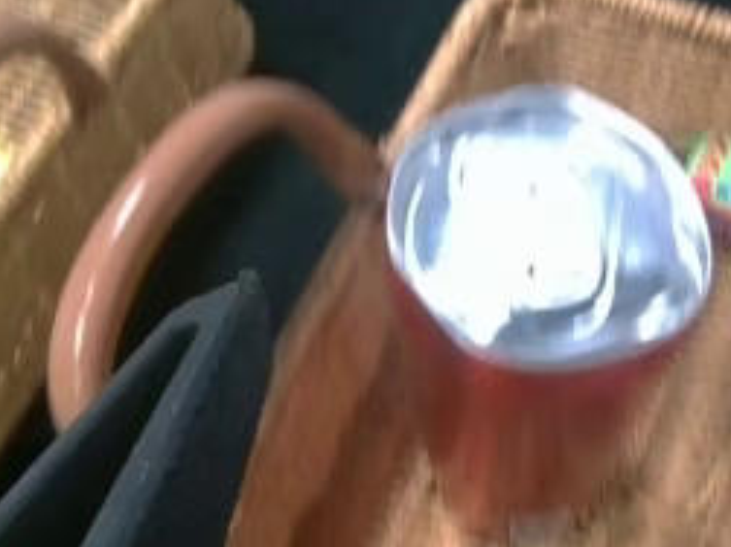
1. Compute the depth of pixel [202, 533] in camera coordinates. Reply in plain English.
It's 0.102 metres away.
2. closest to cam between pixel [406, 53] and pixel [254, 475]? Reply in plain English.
I'd say pixel [254, 475].
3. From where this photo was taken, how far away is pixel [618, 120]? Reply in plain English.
I'd estimate 0.165 metres.
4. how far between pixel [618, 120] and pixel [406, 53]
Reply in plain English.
About 0.223 metres.
